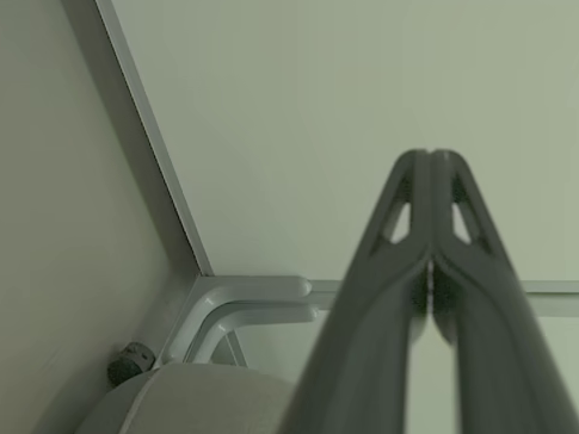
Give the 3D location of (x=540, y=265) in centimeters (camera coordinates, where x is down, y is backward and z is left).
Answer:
(7.4, -82.2, -37.1)

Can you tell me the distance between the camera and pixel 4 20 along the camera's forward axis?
2.275 ft

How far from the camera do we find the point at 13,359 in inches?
29.43

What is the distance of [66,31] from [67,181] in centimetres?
19.3

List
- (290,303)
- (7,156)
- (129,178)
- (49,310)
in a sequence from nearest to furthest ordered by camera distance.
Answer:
(7,156)
(49,310)
(129,178)
(290,303)

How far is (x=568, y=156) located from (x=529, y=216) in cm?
11.3

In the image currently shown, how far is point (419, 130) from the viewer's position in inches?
28.88

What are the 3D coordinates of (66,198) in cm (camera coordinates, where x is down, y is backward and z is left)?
(-2.8, -81.3, 27.6)

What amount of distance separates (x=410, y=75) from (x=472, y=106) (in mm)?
88

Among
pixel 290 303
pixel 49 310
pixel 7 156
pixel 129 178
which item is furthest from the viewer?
pixel 290 303

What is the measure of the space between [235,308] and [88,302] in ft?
0.881

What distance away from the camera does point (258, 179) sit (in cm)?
86.5

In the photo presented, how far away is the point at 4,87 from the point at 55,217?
0.174 meters

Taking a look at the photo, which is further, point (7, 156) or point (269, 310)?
point (269, 310)

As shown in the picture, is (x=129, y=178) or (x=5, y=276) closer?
(x=5, y=276)

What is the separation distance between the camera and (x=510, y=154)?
71.3cm

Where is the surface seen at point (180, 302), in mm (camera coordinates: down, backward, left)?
(142, -1096, 177)

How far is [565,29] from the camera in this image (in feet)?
1.906

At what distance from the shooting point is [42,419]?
79.9 cm

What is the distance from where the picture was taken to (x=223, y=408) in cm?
75.1

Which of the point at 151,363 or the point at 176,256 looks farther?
the point at 176,256

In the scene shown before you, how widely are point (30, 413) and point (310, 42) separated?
1.800 feet

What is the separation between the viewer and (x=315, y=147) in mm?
799
